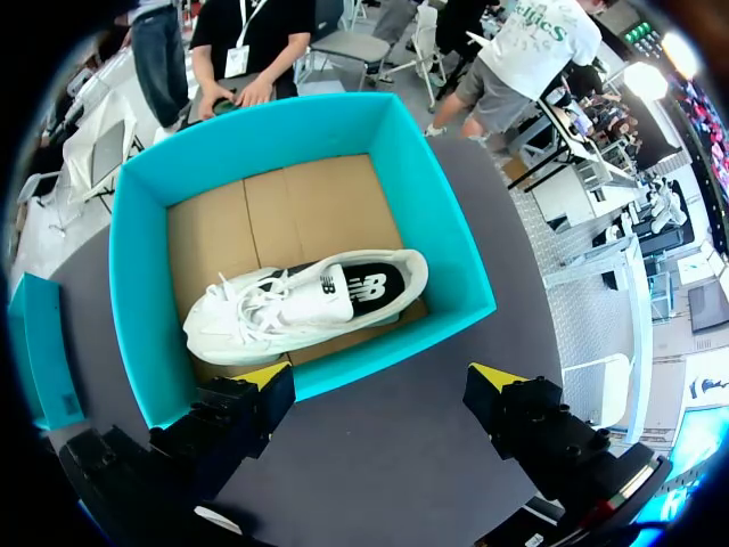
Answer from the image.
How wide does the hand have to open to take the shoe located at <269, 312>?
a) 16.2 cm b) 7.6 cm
b
